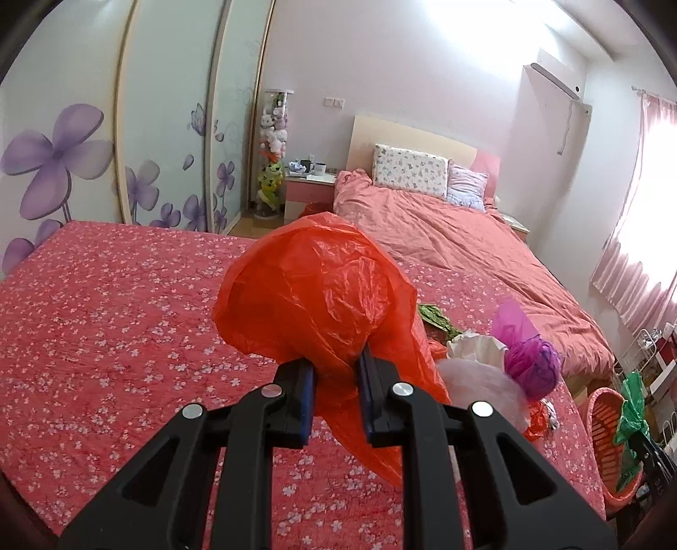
delta depth the spot at pixel (x=544, y=149) vs the spot at pixel (x=249, y=265) (millimeters)? Just the number.
Answer: 1883
depth from camera for the spot at pixel (x=416, y=250)
In millimeters, please. Just the number.
Answer: 1121
How far does the spot at pixel (x=287, y=409) lie from the point of view of this shot (millimeters)? Just the number.
Answer: 71
